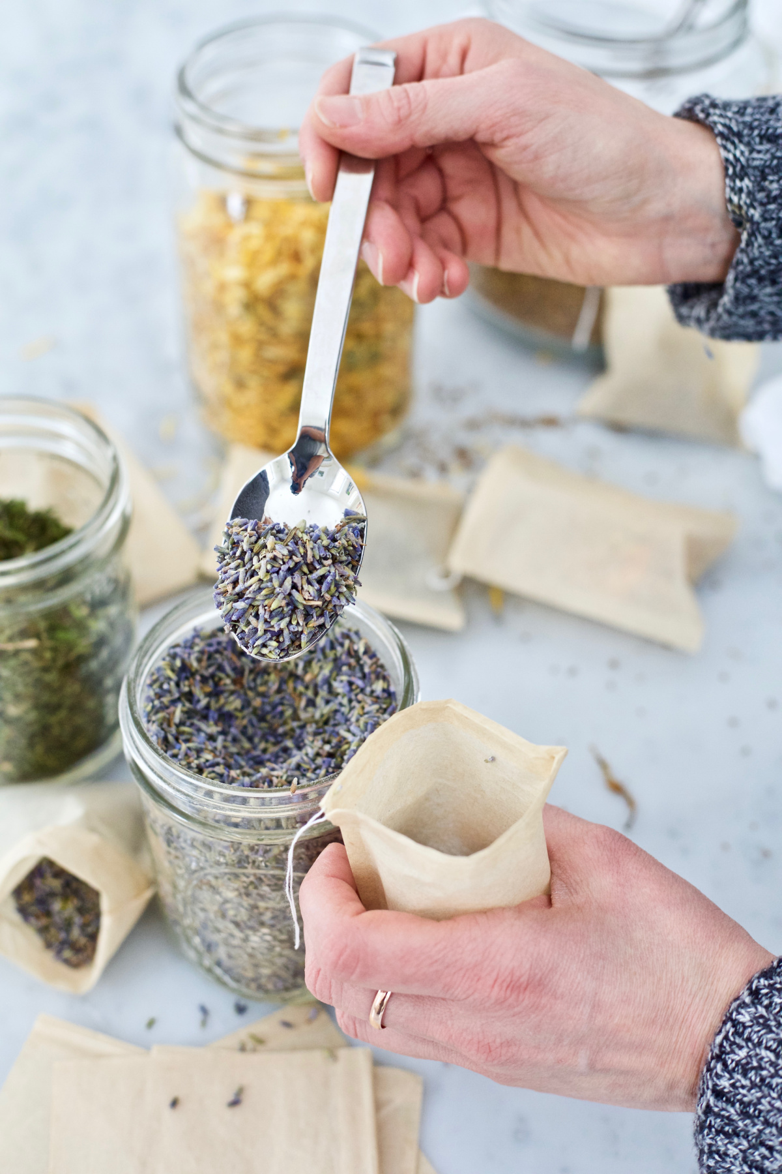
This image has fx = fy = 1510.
Comparing how far the glass jar filled with lavender at pixel 250,775 and the kraft paper tea bag at pixel 590,547 are from the camera, the farther is the kraft paper tea bag.
Comparing how far the spot at 743,439 and the blurred glass jar in background at pixel 272,246 are from the camera, the farther is the spot at 743,439.
Comparing how far the spot at 653,47 and the spot at 496,976 are from the camera, the farther is the spot at 653,47.
The camera sees the spot at 605,115 at a depth of 50cm.
